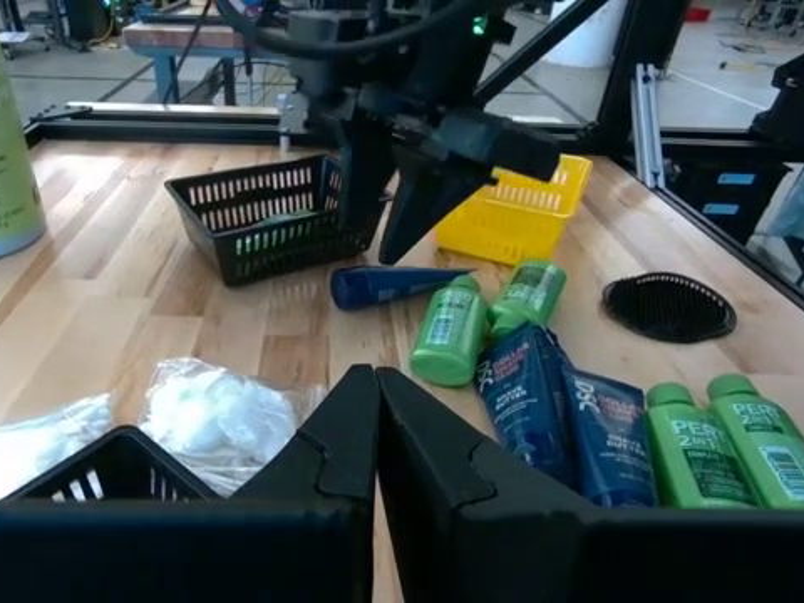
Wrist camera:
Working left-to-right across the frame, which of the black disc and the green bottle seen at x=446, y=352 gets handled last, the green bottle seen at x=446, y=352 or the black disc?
the black disc

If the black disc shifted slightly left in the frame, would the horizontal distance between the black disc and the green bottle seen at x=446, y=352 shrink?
yes

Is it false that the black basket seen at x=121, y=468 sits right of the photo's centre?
yes

